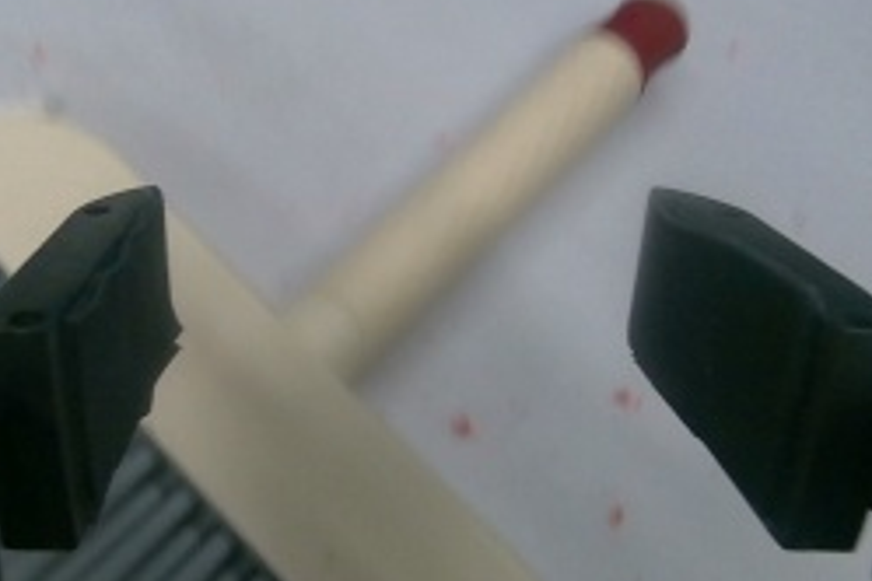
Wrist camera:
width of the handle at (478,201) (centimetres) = 2
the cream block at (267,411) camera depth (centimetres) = 14
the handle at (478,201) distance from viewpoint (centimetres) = 18
